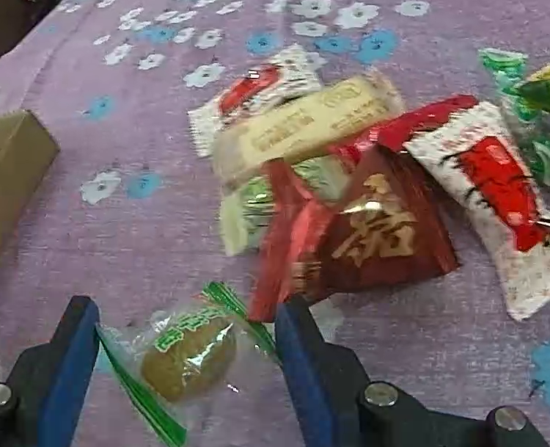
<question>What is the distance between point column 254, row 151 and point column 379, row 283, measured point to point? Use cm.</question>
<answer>8.6 centimetres</answer>
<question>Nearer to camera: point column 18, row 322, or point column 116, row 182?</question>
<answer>point column 18, row 322</answer>
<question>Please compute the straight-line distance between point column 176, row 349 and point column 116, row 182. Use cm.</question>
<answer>15.0 centimetres</answer>
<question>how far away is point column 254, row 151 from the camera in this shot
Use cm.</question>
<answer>19.7 centimetres</answer>
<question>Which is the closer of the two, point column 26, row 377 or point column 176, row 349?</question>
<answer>point column 26, row 377</answer>
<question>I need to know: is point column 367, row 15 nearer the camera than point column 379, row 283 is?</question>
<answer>nope</answer>
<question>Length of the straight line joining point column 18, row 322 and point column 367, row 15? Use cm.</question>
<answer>25.7 centimetres</answer>
